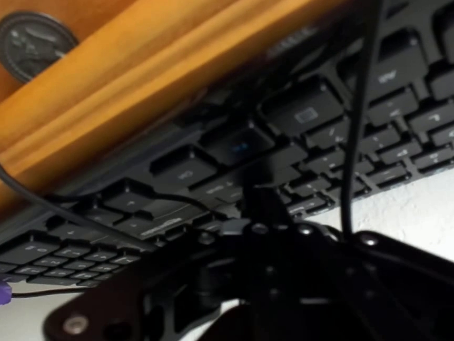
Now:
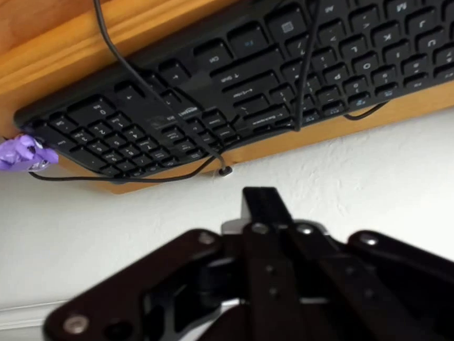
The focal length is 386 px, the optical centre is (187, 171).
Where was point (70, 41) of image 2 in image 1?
out of view
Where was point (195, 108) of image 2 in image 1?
[178, 219]
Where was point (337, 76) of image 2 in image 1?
[402, 152]
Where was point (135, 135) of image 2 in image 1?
[103, 256]
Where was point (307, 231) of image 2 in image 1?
on the gripper
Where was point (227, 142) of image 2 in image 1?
hidden
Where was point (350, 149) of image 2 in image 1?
[411, 188]
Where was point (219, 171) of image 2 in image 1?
hidden
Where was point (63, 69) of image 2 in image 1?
out of view
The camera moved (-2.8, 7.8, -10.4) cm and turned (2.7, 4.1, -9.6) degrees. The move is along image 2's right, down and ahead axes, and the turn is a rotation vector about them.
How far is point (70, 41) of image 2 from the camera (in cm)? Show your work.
Match in image 1: out of view, so can't triangulate
Depth ≈ 25.5 cm
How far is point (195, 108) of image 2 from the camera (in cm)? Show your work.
Match in image 1: (178, 219)
Lens distortion: small
With the camera's turn undone = (178, 219) rotated by (-2.7, -4.1, 9.6) degrees = (141, 233)
Shift in y = 233 - 108 = 125 px
Pixels from centre = 233 - 171 = 62 px
Depth = (focal length · move down - pixels from centre · move ahead) / shift = (386 · 7.8 - 62 · (-10.4)) / 125 = (3010.8 - (-644.8)) / 125 = 3655.6 / 125 = 29.2 cm
